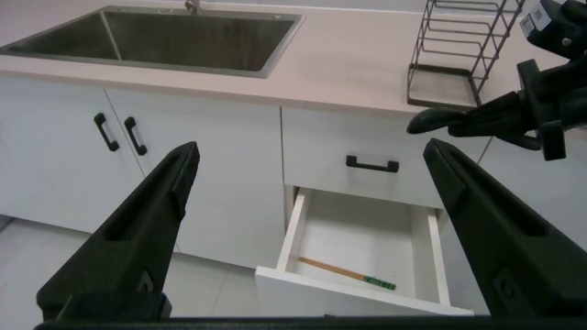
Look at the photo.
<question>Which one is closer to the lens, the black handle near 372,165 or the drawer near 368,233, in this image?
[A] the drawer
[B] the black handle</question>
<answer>[B] the black handle</answer>
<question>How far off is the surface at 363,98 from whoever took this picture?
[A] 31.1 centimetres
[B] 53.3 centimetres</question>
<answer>[B] 53.3 centimetres</answer>
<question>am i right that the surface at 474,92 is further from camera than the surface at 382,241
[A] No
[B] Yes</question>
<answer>[A] No</answer>
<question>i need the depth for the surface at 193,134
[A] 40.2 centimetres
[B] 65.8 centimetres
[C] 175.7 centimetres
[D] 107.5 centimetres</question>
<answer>[B] 65.8 centimetres</answer>
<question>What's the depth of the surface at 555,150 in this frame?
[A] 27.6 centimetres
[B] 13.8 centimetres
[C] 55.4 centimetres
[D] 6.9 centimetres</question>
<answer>[A] 27.6 centimetres</answer>
